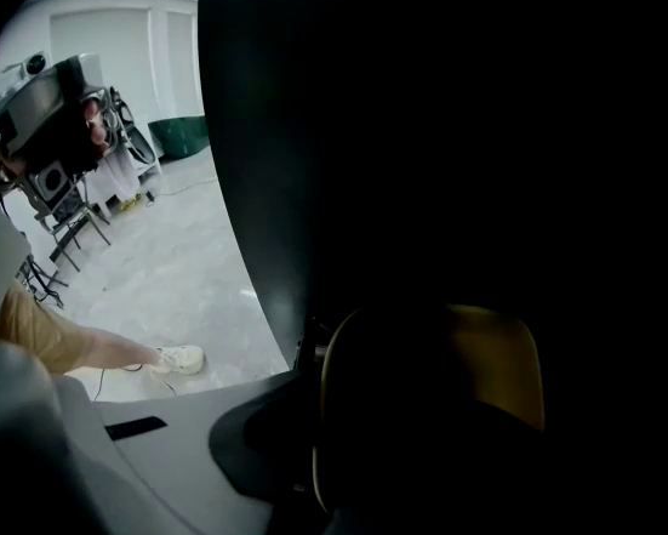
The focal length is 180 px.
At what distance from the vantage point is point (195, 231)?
1190mm

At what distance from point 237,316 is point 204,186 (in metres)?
1.648

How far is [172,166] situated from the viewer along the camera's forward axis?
1.988 m

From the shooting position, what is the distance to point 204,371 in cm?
63.5

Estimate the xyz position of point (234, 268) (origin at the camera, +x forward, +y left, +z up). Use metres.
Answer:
(1.017, 0.594, -0.003)

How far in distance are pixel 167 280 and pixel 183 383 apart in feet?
2.113

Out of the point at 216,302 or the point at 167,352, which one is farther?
the point at 216,302

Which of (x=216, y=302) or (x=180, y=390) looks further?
(x=216, y=302)

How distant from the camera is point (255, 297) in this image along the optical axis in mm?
912

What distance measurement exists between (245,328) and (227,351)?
13.7 centimetres

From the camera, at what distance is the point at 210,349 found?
703mm

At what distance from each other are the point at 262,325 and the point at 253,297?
0.563 ft

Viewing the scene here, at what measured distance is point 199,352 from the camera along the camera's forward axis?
66.3cm

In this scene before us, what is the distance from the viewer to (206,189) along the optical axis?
1583 mm

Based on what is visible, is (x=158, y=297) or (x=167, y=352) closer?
(x=167, y=352)

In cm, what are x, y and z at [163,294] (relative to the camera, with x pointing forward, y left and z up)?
(83.3, 100.3, -14.6)

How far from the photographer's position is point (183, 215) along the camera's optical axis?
1.300 metres

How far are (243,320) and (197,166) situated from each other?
2455 millimetres

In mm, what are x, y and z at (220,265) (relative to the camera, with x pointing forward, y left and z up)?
(1018, 699, 20)

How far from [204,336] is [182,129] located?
322.6cm

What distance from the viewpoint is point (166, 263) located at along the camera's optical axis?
3.170 ft
